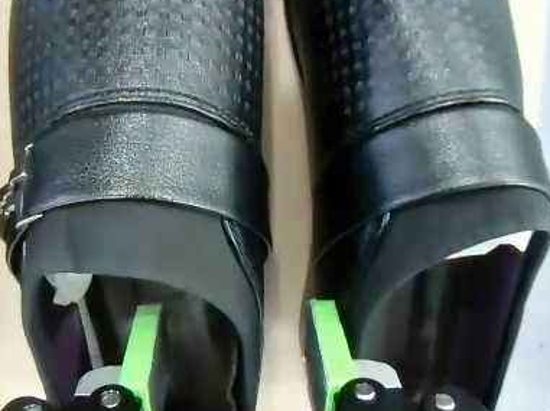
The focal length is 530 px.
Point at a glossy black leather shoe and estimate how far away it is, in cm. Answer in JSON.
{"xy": [133, 199], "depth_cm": 11.8}
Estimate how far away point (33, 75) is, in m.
0.140
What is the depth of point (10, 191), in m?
0.130
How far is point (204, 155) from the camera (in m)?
0.126
